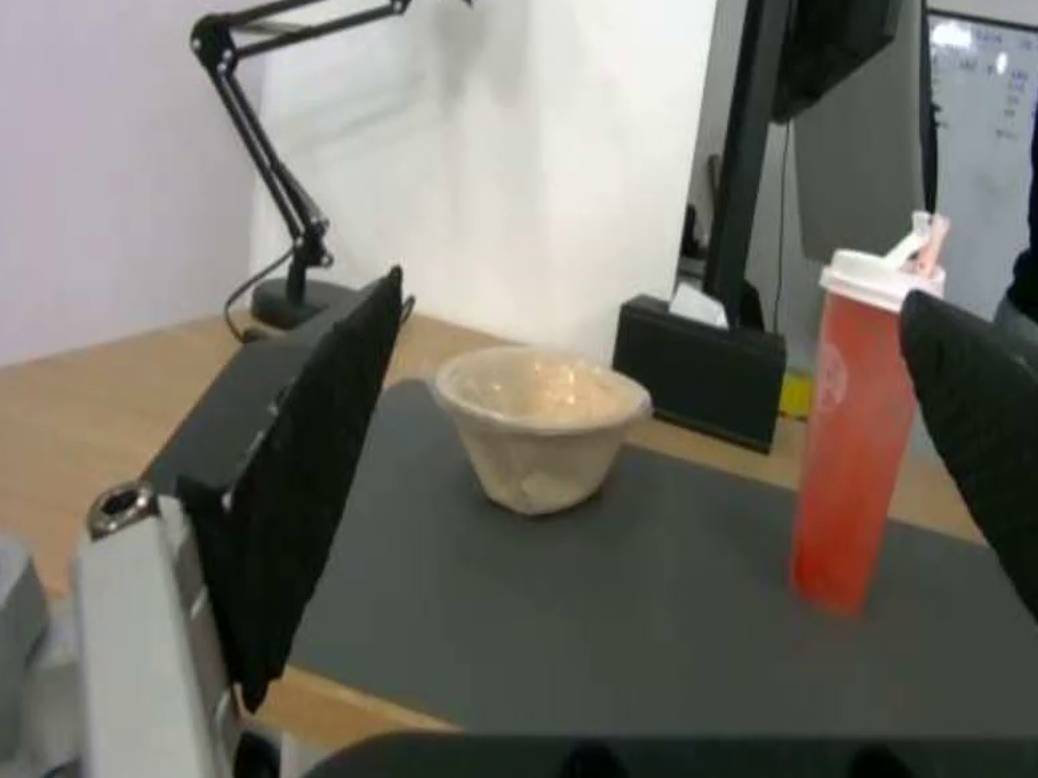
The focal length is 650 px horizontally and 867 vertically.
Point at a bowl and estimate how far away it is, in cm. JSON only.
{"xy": [557, 442], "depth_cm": 45.9}
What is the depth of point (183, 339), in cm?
67.5
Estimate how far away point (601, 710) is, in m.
0.33
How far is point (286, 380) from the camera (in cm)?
9.7
